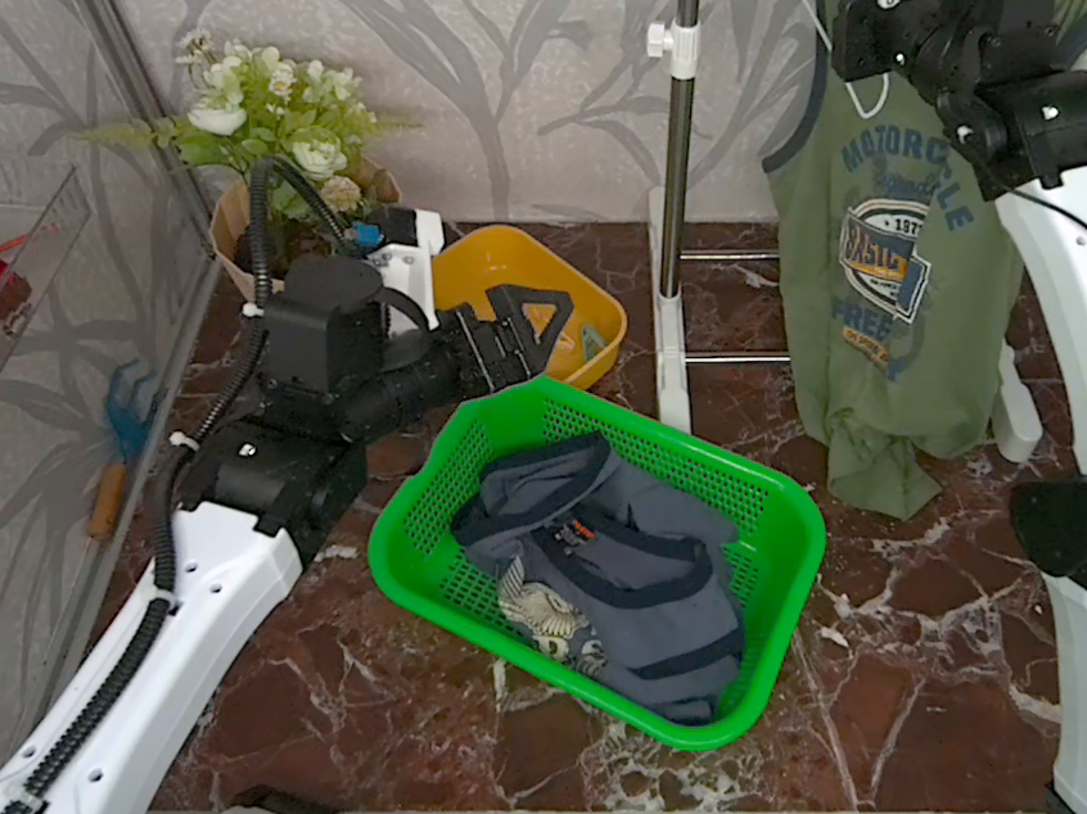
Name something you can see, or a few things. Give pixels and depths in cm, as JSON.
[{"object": "navy blue tank top", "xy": [628, 578], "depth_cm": 81.4}, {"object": "green plastic basket", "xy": [774, 524], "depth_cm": 88.5}]
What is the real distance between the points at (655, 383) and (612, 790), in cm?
40.7
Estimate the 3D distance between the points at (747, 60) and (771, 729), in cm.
70.9
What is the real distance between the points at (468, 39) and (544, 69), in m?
0.093
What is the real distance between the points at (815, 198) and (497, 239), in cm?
38.1
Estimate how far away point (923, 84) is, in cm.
64.2
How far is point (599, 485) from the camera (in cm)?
90.7
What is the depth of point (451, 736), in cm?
83.6
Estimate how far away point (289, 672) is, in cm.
87.5
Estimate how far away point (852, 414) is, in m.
0.933
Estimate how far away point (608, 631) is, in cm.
82.0
